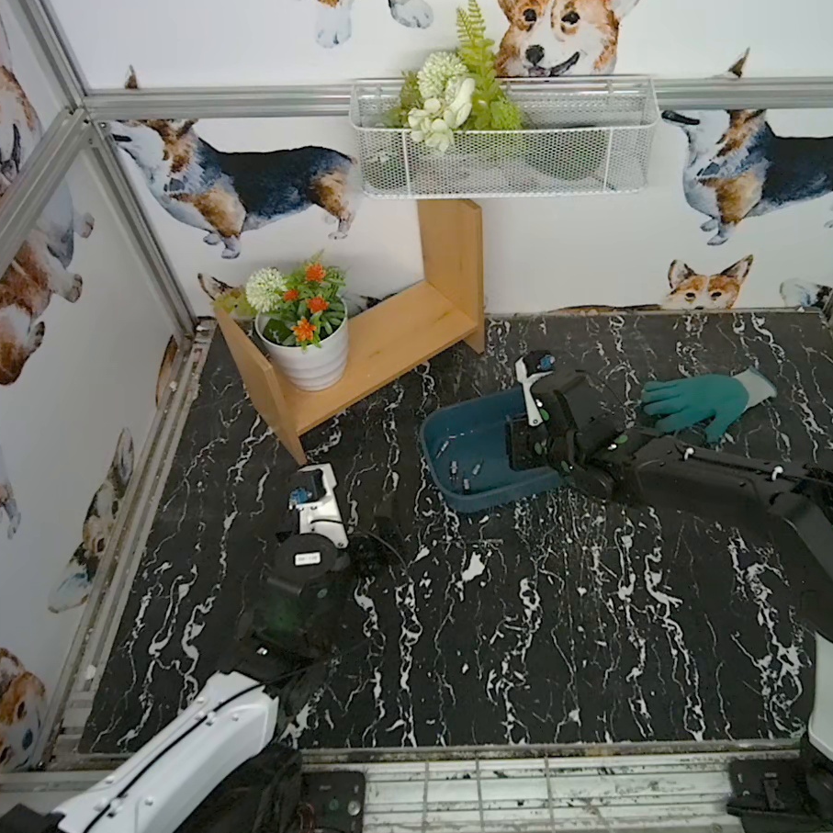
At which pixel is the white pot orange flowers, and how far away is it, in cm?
(302, 322), 94.4 cm
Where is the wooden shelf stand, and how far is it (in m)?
(414, 322), 1.145 m
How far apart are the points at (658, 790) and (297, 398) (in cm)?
69.5
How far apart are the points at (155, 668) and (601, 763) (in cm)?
55.5
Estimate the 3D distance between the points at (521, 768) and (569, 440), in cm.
38.8
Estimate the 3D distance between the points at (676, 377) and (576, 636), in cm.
47.8
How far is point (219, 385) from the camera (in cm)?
115.3
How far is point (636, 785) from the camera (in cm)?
77.2
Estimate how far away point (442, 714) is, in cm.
81.8
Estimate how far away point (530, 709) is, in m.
0.821
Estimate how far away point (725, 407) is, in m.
1.096
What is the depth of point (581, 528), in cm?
97.3
